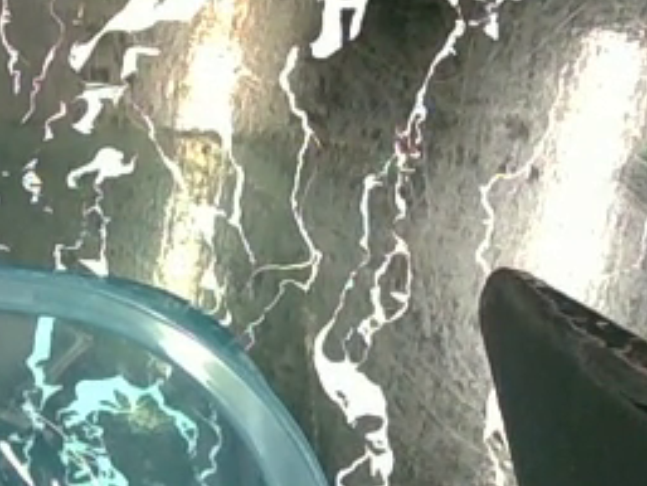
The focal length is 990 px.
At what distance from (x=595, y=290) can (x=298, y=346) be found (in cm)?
9.0

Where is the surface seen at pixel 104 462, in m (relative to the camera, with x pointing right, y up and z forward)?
(-0.074, -0.074, 0.332)

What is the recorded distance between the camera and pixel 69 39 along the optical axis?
28.7 cm

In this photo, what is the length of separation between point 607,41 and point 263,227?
0.11 m

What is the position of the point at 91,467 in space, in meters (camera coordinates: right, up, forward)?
(-0.079, -0.076, 0.333)

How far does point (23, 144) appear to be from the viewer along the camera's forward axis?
300 millimetres

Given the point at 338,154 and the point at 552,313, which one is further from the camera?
the point at 338,154

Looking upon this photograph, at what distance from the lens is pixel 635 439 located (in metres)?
0.10

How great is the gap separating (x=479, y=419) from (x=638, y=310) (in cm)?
5.8

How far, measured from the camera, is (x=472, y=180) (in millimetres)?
288

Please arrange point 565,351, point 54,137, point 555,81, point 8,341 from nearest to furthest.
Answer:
point 565,351
point 555,81
point 54,137
point 8,341

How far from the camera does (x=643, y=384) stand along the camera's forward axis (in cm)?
10.2

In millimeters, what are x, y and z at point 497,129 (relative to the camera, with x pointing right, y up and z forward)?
(49, 32, 282)

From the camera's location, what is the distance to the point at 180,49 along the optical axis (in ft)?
0.93

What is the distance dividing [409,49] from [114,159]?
95mm

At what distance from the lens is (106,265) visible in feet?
1.01

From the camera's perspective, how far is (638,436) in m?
0.10

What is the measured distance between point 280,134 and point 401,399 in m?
0.09

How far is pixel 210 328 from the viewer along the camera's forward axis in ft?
1.02

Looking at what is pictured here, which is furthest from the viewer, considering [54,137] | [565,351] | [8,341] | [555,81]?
[8,341]

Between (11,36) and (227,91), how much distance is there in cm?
6.9

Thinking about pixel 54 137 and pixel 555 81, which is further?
pixel 54 137

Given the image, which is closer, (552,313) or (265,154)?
(552,313)
